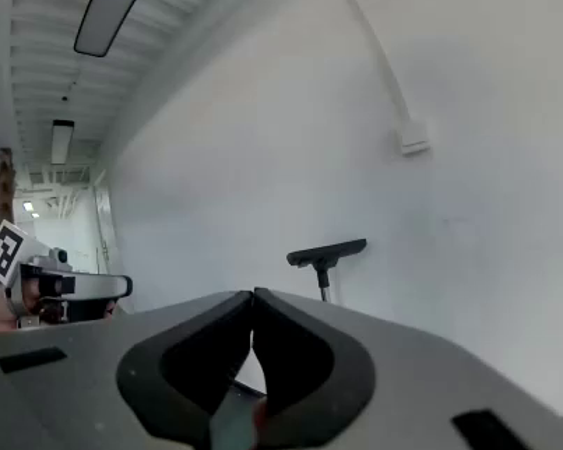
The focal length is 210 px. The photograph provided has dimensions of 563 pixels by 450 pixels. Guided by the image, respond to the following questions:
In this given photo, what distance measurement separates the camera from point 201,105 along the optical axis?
1.032 metres

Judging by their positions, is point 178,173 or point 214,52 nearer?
point 214,52

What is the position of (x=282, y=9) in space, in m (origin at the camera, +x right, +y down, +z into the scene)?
(0.036, -0.963, 0.658)

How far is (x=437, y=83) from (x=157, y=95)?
178.6 centimetres

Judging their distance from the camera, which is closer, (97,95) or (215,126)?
(215,126)

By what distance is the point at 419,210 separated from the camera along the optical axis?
61.3 centimetres

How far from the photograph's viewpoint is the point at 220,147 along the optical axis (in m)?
1.008

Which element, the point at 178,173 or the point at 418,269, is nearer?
the point at 418,269

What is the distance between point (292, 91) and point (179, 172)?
2.955 feet

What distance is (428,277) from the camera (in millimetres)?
634

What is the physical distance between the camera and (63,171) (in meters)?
2.612

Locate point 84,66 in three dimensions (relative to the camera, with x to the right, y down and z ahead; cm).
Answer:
(-163.0, -126.7, 98.6)

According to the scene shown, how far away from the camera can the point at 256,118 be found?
0.858 m

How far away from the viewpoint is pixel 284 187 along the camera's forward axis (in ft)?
2.806

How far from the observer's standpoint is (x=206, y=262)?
123.5 centimetres

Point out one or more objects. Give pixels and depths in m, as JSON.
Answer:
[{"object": "nozzle", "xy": [327, 252], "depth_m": 0.651}]

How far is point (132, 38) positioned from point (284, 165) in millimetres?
1599

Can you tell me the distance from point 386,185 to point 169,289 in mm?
1705
